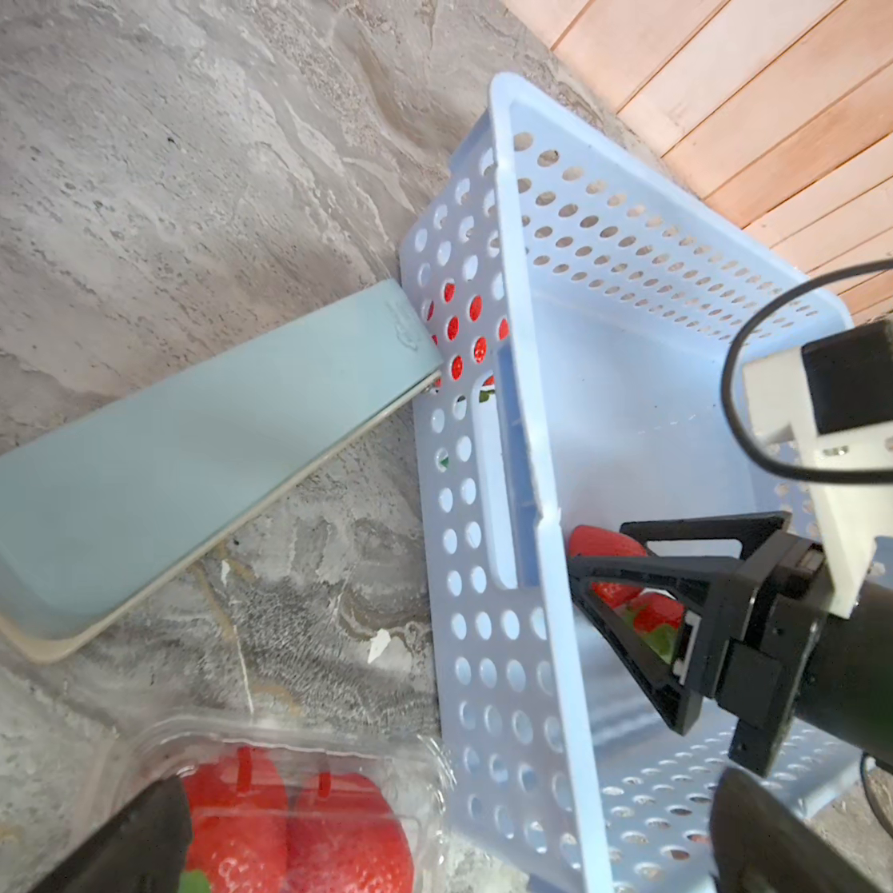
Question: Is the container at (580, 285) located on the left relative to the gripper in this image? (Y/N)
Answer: N

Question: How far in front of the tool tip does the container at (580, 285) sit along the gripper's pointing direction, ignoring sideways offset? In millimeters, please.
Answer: Roughly 243mm

